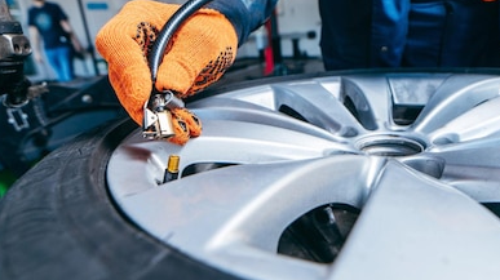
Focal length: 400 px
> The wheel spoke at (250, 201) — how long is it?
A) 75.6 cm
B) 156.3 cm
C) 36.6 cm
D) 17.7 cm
D) 17.7 cm
